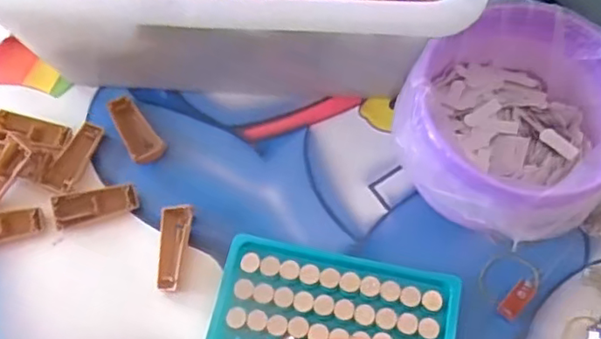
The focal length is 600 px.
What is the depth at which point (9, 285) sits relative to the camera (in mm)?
355

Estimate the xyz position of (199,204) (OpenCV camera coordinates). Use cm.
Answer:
(-6.2, 2.1, 36.7)

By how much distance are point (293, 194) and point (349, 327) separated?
0.088 metres

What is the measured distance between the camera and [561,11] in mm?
310

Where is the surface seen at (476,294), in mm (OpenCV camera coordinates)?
(100, 72, 343)

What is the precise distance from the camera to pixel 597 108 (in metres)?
0.324

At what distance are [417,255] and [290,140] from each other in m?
0.107

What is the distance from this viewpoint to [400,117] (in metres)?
0.307

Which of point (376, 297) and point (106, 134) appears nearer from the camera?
point (376, 297)

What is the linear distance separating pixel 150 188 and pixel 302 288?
114 millimetres

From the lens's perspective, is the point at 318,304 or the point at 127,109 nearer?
the point at 318,304

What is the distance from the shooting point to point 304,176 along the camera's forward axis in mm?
375

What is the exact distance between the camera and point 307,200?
1.211 ft

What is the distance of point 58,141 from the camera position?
38.1 centimetres

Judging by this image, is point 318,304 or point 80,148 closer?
point 318,304

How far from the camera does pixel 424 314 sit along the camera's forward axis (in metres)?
0.331

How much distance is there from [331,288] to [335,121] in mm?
112

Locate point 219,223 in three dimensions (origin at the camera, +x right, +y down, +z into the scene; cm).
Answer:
(-4.9, 3.2, 36.1)

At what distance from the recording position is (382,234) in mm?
359

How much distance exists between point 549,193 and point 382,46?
0.159 m

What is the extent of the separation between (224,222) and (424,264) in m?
0.121
